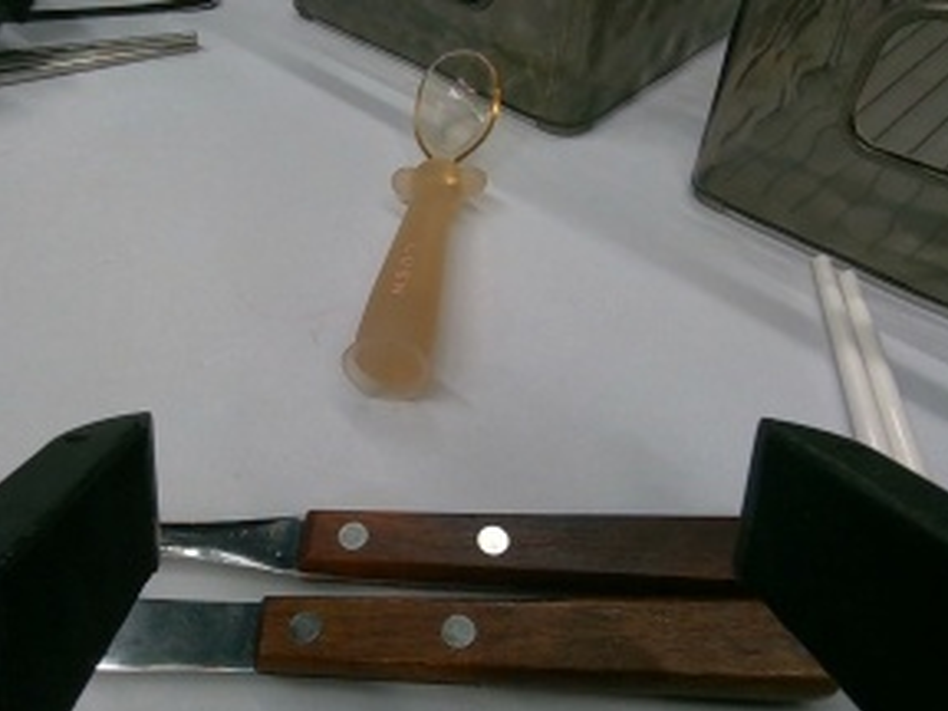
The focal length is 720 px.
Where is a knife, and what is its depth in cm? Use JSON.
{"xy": [706, 650], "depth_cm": 11.8}
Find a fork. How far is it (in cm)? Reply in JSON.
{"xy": [459, 551], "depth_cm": 13.4}
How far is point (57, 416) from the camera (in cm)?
17.5
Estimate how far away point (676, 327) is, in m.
0.175
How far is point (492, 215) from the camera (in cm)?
20.7
